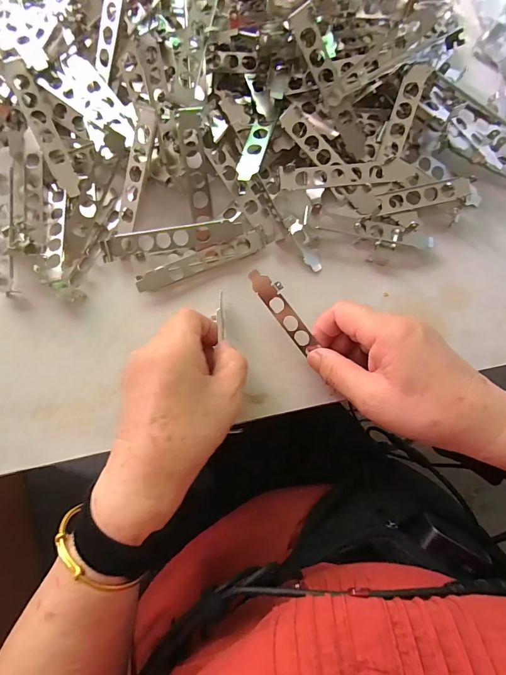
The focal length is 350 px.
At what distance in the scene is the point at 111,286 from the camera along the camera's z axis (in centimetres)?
31.7

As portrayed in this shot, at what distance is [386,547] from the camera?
29.3 centimetres

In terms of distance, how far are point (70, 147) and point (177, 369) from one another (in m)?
0.239

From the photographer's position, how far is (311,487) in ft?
1.181

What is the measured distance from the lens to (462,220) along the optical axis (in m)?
0.336

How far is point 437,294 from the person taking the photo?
0.329 meters

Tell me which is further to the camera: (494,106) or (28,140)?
(494,106)

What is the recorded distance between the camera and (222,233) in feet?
0.983

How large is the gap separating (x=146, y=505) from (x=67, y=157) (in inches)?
11.56

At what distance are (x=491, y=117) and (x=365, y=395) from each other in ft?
0.961

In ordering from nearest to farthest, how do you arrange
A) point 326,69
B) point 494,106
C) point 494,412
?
1. point 494,412
2. point 326,69
3. point 494,106

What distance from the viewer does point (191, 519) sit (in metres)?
0.349

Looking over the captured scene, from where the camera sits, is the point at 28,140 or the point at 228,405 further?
the point at 28,140

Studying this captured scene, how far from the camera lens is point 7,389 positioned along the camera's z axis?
0.301 m

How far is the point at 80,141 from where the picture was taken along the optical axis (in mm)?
320

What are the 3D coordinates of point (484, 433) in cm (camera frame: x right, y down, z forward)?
(14.0, 5.8, 21.2)

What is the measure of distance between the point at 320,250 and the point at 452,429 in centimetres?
18.8

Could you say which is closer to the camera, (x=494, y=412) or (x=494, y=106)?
(x=494, y=412)

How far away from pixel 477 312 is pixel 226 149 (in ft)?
0.892

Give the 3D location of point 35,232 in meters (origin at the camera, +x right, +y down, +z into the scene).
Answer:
(-0.190, -0.092, 0.307)

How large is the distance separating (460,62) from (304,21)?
20.1cm

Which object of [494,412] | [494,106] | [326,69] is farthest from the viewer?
[494,106]

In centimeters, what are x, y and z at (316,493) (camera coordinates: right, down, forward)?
(6.4, 15.6, 35.0)
